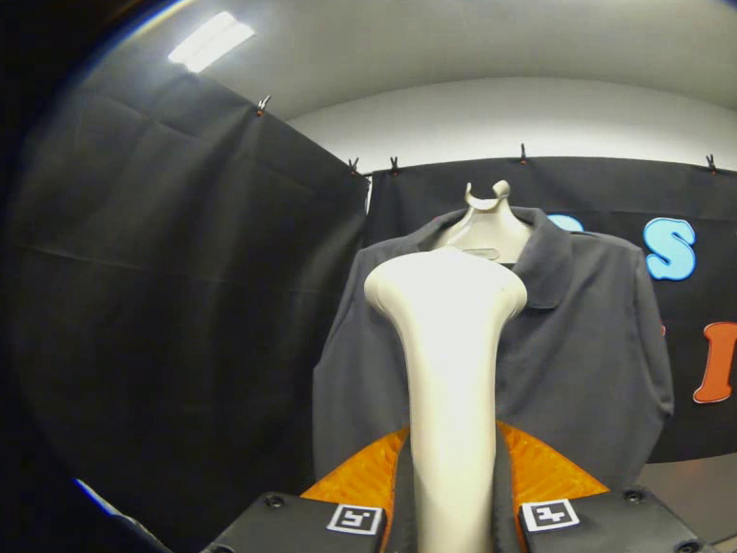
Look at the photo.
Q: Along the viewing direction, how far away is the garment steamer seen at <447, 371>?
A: ~11.7 centimeters.
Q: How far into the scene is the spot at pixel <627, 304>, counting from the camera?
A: ~25.7 centimeters.
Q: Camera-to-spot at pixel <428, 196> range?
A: ~133.0 centimeters.
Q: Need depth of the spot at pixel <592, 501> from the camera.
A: ~4.4 centimeters.
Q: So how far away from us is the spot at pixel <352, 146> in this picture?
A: ~186.1 centimeters.
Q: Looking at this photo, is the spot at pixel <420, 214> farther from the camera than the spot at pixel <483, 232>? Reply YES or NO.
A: YES.
